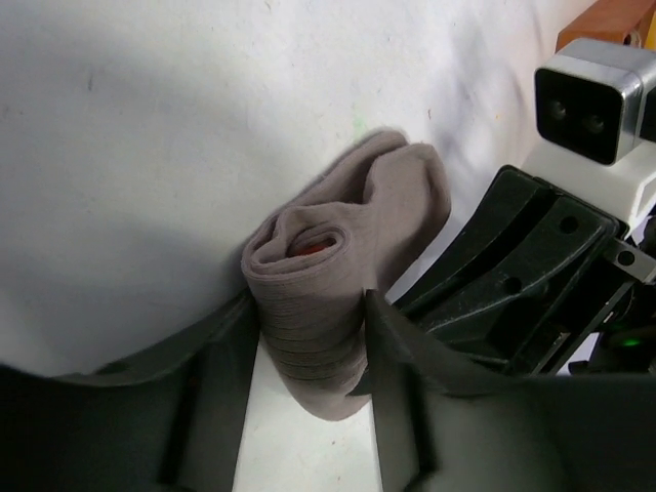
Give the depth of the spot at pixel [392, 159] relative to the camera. 17.6 centimetres
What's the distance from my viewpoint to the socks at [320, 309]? 13.6 centimetres
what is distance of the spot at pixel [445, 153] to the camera 24.6 centimetres
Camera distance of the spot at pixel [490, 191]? 18.8 centimetres
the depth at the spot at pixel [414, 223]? 19.7 centimetres
